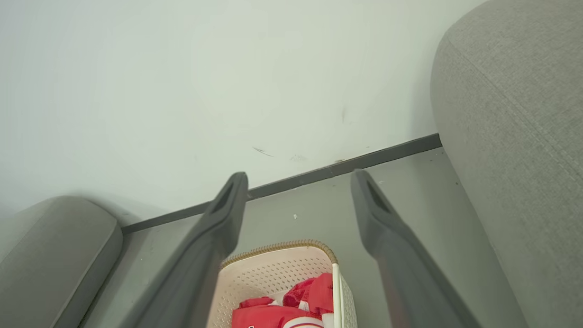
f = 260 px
the spot at (3, 308) distance from viewpoint	69 cm.
the spot at (75, 244) → the spot at (546, 106) length	123 cm.
greater camera distance (the spot at (75, 244), the spot at (468, 254))	The spot at (75, 244).
the spot at (546, 106) depth from viewpoint	22 cm.
distance camera to the spot at (567, 326)	19 cm.
